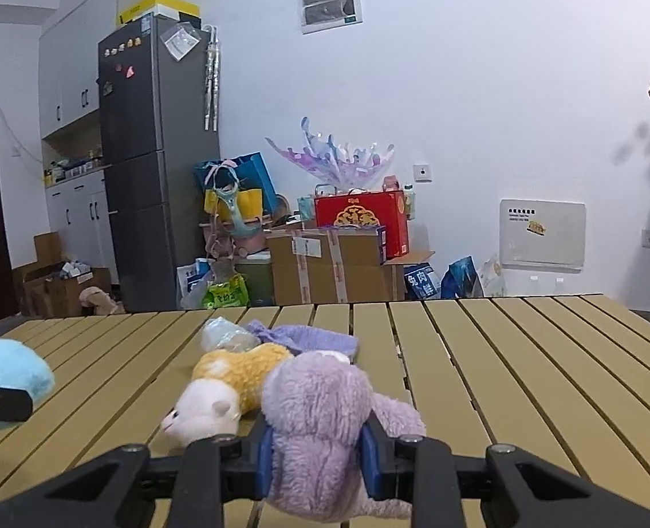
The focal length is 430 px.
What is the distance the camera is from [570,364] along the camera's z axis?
421mm

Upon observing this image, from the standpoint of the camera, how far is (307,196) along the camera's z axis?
2129mm

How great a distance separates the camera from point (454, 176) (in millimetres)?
2034

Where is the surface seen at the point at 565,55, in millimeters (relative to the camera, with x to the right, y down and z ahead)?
(1160, -1061, 1662)

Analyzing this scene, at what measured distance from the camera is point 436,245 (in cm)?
213.1

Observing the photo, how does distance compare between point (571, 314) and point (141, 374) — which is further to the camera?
point (571, 314)

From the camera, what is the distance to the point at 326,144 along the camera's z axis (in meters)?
2.26

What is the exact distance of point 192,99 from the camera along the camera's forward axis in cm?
231.3

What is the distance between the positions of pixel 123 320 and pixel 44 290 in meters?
2.65

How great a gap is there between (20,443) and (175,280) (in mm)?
1973

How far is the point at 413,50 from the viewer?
1981 millimetres

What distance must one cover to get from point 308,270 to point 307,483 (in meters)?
1.67

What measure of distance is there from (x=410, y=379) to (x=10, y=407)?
370mm

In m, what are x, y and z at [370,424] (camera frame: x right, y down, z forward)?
(0.013, 0.045, 0.114)

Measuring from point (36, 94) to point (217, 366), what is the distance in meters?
3.84

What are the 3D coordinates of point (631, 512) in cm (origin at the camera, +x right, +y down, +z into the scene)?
(5.3, 4.0, 4.9)

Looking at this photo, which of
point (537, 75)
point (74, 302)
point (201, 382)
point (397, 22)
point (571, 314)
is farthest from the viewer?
point (74, 302)

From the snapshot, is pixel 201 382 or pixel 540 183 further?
pixel 540 183

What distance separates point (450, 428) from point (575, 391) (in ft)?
0.49

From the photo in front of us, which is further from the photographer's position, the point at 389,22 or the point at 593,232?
the point at 389,22

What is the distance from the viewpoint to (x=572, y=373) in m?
0.40

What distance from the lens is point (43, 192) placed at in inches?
120.70

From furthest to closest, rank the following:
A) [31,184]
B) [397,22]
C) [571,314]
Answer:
[31,184]
[397,22]
[571,314]
